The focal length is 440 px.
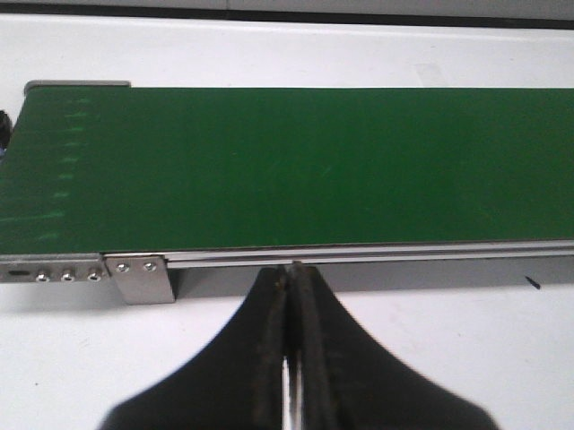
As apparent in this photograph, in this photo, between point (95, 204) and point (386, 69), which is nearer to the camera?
point (95, 204)

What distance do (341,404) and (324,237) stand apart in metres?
0.218

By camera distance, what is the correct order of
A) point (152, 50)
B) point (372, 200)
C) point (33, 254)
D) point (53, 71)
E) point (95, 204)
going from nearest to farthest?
point (33, 254) < point (95, 204) < point (372, 200) < point (53, 71) < point (152, 50)

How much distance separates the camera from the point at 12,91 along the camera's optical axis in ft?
1.399

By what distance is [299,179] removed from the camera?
1.010 ft

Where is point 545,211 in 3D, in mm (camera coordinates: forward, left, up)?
(308, -179, -12)

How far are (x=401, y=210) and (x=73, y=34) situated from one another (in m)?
0.410

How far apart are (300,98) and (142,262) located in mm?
178

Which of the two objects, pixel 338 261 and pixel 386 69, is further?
pixel 386 69

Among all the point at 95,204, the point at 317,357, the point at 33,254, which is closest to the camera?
the point at 317,357

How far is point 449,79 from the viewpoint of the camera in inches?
19.68

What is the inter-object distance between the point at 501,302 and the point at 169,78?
0.372 metres

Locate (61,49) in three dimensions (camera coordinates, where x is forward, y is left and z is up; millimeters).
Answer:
(470, 240, 154)

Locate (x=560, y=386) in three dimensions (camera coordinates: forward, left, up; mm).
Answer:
(307, -189, -133)

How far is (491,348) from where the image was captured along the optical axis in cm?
31.9

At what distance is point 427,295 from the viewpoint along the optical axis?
0.340 metres

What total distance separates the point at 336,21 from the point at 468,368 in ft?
1.369

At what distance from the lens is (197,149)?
0.317m

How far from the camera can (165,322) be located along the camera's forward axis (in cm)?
31.0

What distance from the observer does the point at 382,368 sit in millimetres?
72

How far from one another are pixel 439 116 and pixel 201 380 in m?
0.335

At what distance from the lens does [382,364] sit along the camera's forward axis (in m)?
0.073

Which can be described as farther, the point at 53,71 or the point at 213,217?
the point at 53,71
